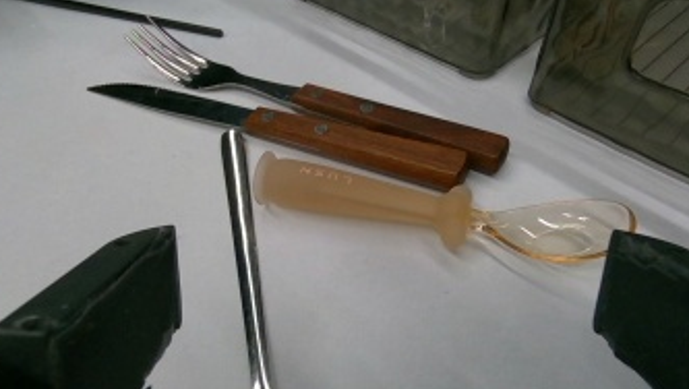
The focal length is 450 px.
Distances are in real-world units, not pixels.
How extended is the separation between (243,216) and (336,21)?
14.8cm

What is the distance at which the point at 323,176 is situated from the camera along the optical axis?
0.538 feet

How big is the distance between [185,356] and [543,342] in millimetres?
109

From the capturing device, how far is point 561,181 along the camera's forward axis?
173 mm

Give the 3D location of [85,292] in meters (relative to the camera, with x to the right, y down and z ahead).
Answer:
(-0.035, 0.013, 0.059)

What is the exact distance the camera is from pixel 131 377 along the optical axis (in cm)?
6.6

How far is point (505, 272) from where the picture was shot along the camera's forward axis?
0.149 meters

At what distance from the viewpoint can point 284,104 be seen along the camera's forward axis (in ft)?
0.705

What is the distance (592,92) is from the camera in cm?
17.7

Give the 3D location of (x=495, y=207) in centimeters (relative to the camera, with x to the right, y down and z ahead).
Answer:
(5.6, 0.5, 16.7)

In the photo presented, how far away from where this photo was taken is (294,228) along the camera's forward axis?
167 millimetres

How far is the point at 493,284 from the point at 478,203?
0.034 m

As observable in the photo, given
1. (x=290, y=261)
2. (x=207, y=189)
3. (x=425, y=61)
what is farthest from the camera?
(x=425, y=61)

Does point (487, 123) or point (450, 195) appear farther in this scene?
point (487, 123)

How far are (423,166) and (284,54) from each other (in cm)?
12.0

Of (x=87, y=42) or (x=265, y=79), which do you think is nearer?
(x=265, y=79)

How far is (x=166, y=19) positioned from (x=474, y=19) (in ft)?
0.632

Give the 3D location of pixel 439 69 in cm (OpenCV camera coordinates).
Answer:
(4.8, -6.2, 22.7)

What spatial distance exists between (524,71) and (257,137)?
132mm

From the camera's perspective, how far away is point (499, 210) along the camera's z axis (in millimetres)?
166

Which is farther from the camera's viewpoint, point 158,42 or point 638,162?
point 158,42

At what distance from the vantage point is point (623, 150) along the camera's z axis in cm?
17.9

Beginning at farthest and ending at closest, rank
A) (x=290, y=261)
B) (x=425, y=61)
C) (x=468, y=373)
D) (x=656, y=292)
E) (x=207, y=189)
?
1. (x=425, y=61)
2. (x=207, y=189)
3. (x=290, y=261)
4. (x=468, y=373)
5. (x=656, y=292)
